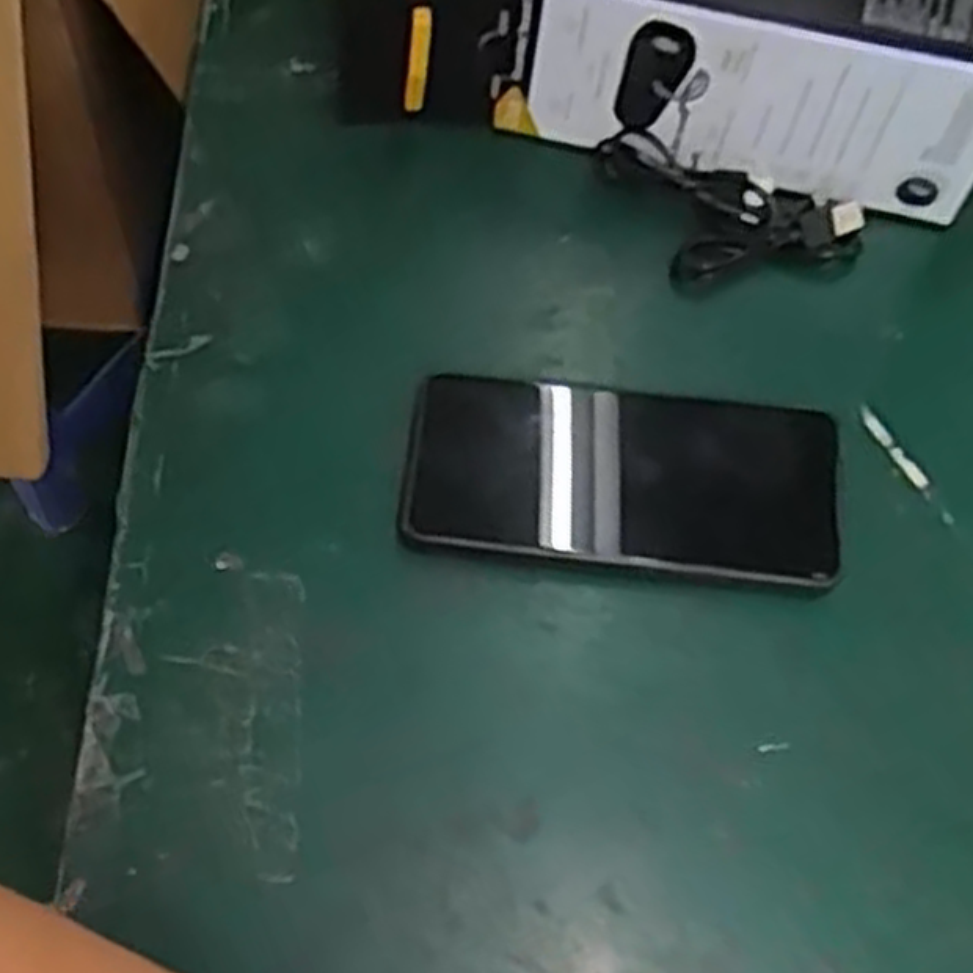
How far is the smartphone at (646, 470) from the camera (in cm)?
45.4
